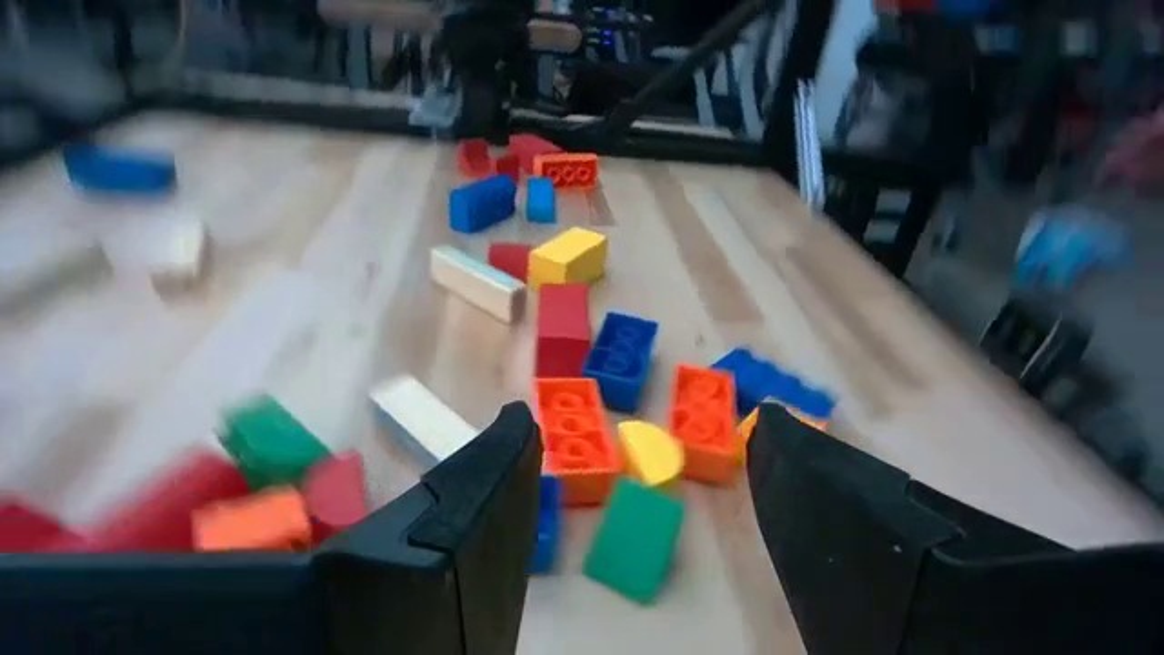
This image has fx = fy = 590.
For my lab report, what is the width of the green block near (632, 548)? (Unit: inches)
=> About 1.1 in across.
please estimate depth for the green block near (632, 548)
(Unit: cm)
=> About 21.6 cm from the camera.
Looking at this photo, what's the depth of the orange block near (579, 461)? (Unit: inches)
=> It's roughly 9.2 in from the lens.
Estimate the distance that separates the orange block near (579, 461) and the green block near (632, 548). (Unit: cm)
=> I'd say 3.9 cm.
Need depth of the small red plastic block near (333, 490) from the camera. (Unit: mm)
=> Its depth is about 195 mm.
